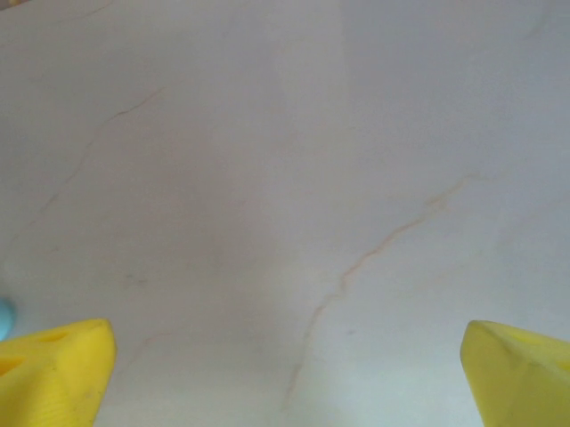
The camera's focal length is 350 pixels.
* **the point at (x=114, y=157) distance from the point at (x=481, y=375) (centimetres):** 31.2
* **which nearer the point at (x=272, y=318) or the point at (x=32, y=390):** point at (x=32, y=390)
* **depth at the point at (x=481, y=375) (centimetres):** 8.6
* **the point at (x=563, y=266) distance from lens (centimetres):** 19.4
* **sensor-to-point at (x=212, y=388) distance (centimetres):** 21.6
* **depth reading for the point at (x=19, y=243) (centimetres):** 29.9
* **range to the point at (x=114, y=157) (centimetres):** 30.9
